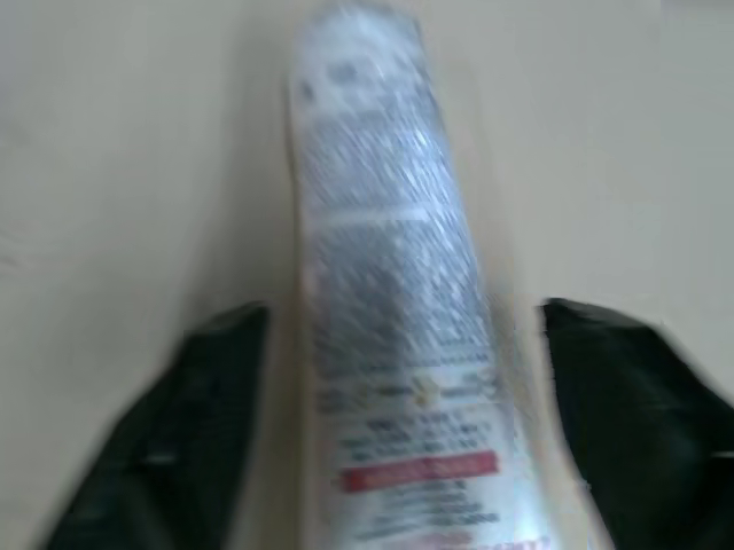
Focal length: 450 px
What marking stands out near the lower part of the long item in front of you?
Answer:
A red horizontal band stands out among the blurry printed text.
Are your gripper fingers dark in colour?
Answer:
Yes, both of your gripper fingers are dark.
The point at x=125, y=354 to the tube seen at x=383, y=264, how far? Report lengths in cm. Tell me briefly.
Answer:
6.9 cm
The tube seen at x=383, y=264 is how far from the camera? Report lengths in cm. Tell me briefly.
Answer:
10.9 cm or so.
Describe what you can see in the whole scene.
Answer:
A long, shiny, pale package covered in blurry printing lies on a plain light-coloured surface. Two dark gripper fingers reach in from the lower left and lower right, one on each side of it. The whole picture is quite blurry.
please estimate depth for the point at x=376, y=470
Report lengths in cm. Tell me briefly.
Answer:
9.2 cm, roughly.
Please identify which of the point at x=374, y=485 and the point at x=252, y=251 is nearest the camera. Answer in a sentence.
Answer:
Pretty sure it's the point at x=374, y=485.
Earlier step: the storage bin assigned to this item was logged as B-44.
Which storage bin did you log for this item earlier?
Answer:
Bin B-44
